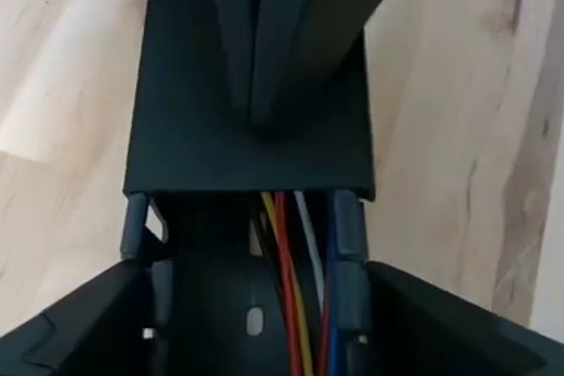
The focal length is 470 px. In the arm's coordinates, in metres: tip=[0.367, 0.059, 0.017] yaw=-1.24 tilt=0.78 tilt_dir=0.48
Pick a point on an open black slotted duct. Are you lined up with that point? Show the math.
Open black slotted duct: pixel (248, 368)
Spot straight below the gripper: (261, 284)
Offset right in the picture ≈ -0.004 m
Offset up in the picture ≈ -0.019 m
Picture right, in the arm's axes = (cos(yaw), sin(yaw)) = (cos(-1.24), sin(-1.24)) = (0.325, -0.946)
Picture up, in the arm's axes = (-sin(yaw), cos(yaw)) = (0.946, 0.325)
Move = offset right * picture right + offset up * picture up = -0.004 * (0.325, -0.946) + (-0.019) * (0.946, 0.325) = (-0.019, -0.002) m
New position = tip + move = (0.367, 0.059) + (-0.019, -0.002) = (0.348, 0.057) m
Length of the move = sqrt((-0.019)^2 + (-0.002)^2) = 0.019 m
Lined up (within 0.02 m)? 0.019 < 0.02, so yes
